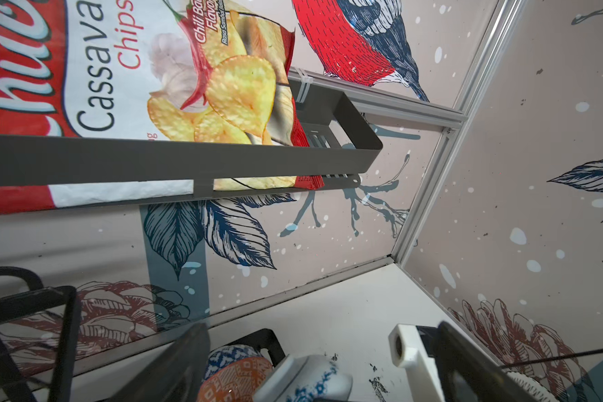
[INFO] the salmon-orange bowl at <234, 380> in-plane end effector correction (meters; use signs: + is right and up): [-0.125, -0.292]
[INFO] tool-frame planar end effector move to the blue-white floral bowl at <305, 376> (meters; count right and up as positive): [-0.011, -0.134]
